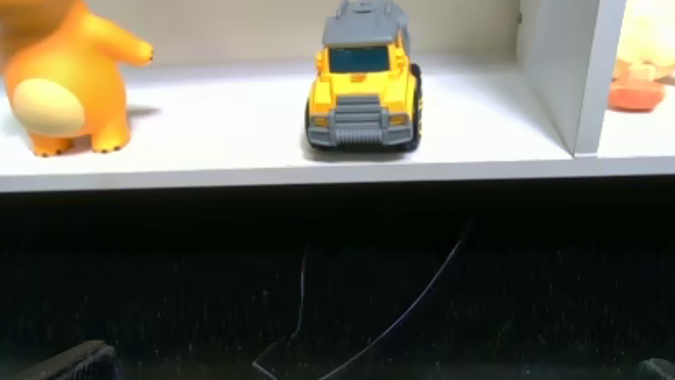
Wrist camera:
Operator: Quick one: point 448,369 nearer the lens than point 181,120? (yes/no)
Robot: Yes.
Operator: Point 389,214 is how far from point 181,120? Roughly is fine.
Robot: 168 mm.
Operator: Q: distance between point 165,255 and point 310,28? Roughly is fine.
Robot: 219 mm.
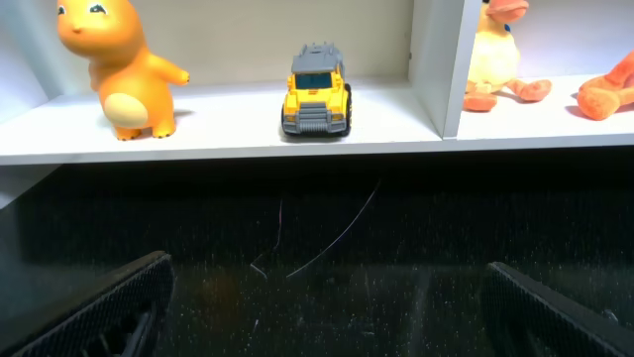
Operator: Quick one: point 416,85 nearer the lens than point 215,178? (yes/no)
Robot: Yes.
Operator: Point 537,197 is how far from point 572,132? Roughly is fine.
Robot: 104 mm.
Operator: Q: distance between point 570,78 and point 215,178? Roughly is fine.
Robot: 459 mm.
